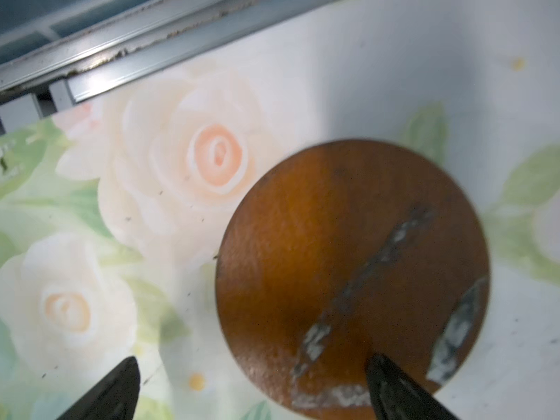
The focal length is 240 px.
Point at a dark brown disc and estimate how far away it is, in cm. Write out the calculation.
Location: (317, 216)
Edge pixels: (224, 334), (478, 222)
Size in the image = √((478 - 224)² + (334 - 222)²) = 278 px
Physical size ≈ 11.5 cm
Depth = focal length × physical size / size in the image = 240 × 11.5 / 278 = 9.9 cm
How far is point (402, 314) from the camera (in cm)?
9.9
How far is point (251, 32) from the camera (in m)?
0.095
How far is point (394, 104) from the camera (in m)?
0.096
